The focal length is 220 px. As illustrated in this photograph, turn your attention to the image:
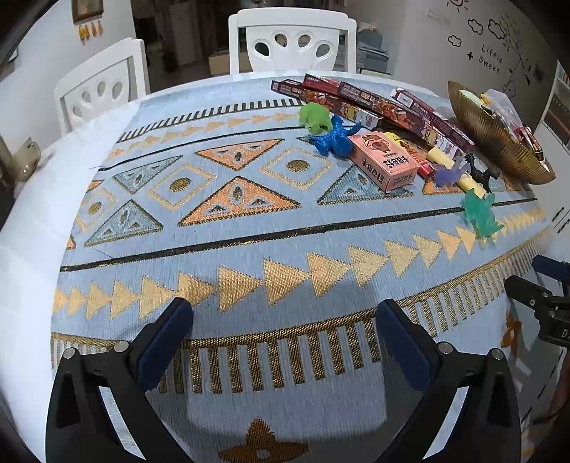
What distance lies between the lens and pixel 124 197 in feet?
0.526

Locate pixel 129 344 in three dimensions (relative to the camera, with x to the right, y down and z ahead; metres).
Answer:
(-0.060, 0.042, 0.063)

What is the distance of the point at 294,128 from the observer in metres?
0.209

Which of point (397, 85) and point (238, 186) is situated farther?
point (397, 85)

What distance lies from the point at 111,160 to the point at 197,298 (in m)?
0.222

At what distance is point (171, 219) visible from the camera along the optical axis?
0.146 m

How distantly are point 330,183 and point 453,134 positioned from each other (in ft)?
0.798

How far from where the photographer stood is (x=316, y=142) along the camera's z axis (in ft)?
0.587

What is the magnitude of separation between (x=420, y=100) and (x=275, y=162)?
29.8cm

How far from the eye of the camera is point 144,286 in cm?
11.8

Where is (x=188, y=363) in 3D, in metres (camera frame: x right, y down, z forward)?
(-0.050, 0.067, 0.095)

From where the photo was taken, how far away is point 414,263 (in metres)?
0.128

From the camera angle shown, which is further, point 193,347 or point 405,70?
point 405,70

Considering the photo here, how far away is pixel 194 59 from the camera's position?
95.22 inches

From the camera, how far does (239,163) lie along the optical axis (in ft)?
0.584

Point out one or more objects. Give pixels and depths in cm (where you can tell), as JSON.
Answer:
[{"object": "green dinosaur", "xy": [315, 118], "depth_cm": 19.5}, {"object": "tablecloth", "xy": [249, 234], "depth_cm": 13.9}, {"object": "table", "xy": [28, 228]}, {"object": "blue dinosaur", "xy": [333, 137], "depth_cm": 17.8}]

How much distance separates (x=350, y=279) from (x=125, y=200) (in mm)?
192

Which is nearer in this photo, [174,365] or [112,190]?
[174,365]
